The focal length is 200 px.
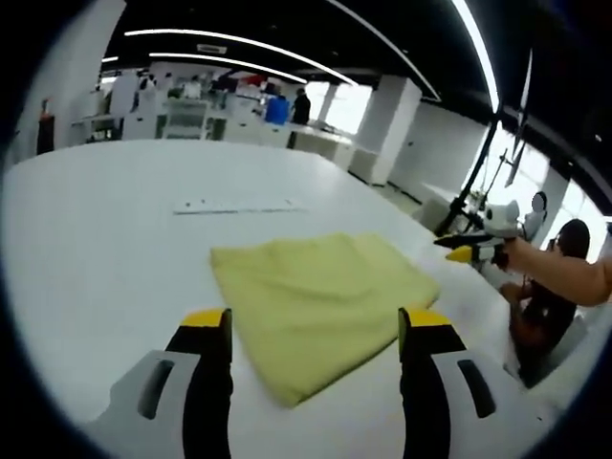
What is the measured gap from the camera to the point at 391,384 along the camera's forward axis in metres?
0.17

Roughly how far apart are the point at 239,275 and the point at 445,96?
5.14 m

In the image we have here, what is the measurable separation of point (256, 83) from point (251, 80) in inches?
8.27

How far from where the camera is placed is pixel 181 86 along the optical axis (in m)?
3.55

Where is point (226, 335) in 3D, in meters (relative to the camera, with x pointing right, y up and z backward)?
(-0.044, -0.054, -0.084)

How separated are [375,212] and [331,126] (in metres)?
4.51

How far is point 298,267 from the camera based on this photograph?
28.8 centimetres

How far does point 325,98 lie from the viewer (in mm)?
5321

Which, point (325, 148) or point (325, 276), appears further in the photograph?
point (325, 148)

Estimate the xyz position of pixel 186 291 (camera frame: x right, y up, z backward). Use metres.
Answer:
(-0.146, -0.074, -0.193)

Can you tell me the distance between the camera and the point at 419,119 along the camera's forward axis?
12.895 feet

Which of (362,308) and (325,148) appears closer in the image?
(362,308)

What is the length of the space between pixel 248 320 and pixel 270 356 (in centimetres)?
4.6

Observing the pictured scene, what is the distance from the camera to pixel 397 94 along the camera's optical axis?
316.8cm

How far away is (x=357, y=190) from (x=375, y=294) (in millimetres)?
511

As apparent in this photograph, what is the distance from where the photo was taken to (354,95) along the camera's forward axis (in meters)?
4.68

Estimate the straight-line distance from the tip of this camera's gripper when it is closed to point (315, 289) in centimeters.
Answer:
14.1

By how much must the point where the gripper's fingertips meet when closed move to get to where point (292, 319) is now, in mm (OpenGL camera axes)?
(-22, -53, -84)

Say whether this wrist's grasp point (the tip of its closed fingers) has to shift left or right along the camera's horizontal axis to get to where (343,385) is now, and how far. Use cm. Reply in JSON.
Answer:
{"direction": "right", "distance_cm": 3.2}

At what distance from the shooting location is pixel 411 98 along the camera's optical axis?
128.04 inches

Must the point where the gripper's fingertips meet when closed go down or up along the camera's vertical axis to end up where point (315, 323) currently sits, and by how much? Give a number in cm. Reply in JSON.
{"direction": "down", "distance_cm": 5.9}

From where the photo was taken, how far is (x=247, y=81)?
185.60 inches

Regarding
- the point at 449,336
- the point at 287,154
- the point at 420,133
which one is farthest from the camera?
the point at 420,133

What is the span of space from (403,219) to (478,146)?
14.184 feet

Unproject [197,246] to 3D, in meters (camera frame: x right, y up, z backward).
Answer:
(-0.168, -0.028, -0.257)

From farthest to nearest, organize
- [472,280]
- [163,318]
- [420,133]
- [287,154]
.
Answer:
[420,133] → [287,154] → [472,280] → [163,318]
